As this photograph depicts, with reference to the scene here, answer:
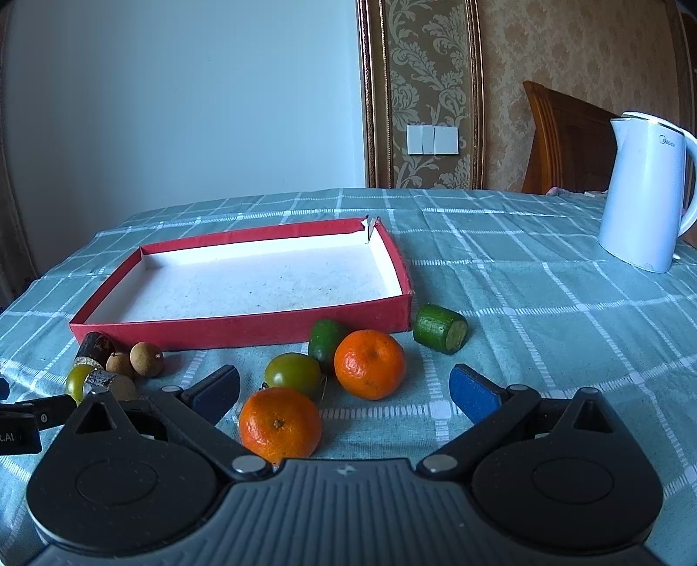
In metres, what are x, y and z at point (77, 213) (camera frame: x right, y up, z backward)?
(-0.869, 0.250, -0.766)

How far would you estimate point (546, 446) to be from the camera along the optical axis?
0.177ft

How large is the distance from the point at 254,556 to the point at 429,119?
3.253ft

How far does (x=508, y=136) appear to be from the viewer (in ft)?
3.13

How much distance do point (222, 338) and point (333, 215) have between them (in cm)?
34.3

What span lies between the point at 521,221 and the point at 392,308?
1.249 feet

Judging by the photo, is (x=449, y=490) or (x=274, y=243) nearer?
(x=449, y=490)

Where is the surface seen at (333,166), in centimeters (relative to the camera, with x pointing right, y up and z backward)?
(-3.6, 36.3, -91.2)

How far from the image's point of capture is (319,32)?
706 mm

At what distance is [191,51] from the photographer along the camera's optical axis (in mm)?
655

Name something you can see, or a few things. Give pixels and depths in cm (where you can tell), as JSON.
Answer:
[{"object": "white kettle", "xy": [645, 192]}, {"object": "red tray", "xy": [244, 325], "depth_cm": 23.0}, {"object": "cut green cylinder", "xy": [440, 328], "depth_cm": 22.0}, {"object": "dark green fruit", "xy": [326, 338], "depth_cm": 21.4}, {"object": "tangerine", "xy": [280, 426], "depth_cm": 14.5}]

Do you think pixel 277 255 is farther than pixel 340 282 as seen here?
Yes

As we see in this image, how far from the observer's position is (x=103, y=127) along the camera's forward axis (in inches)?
26.80

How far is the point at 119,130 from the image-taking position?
702 mm

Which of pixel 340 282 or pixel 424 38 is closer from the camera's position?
pixel 340 282

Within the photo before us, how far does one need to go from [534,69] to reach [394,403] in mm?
1293

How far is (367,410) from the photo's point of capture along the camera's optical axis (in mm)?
188

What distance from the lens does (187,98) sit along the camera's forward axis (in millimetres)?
721
